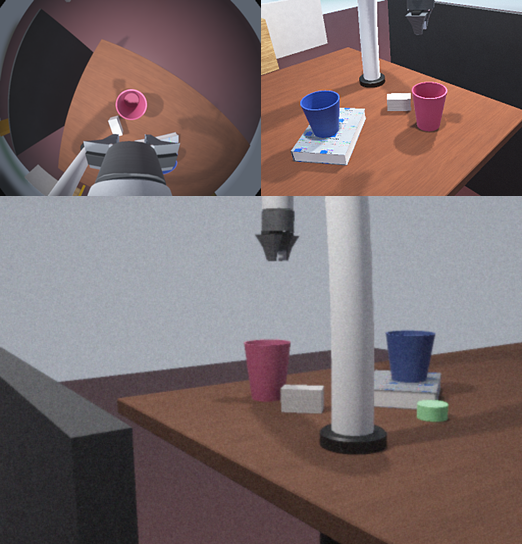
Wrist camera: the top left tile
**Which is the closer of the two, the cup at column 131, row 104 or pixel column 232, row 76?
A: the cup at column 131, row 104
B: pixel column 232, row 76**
A

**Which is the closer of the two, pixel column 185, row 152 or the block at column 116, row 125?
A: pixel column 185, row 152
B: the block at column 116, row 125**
B

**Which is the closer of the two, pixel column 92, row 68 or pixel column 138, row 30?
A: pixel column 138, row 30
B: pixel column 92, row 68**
B

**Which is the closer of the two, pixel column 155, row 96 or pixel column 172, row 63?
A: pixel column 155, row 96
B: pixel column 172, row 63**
A

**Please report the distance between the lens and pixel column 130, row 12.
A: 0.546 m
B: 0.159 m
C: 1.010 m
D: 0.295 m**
C

